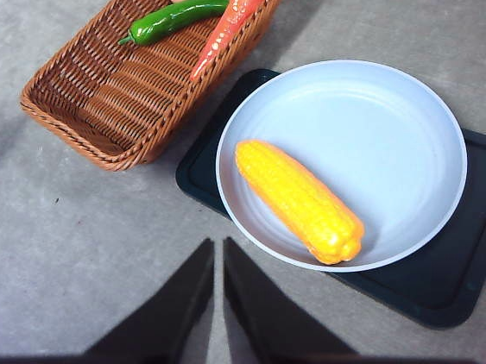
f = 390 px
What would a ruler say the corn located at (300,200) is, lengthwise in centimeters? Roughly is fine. 14 centimeters end to end.
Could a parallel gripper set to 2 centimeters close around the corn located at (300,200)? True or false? False
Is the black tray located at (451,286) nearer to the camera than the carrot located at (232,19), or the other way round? the black tray
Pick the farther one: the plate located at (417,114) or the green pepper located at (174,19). the green pepper
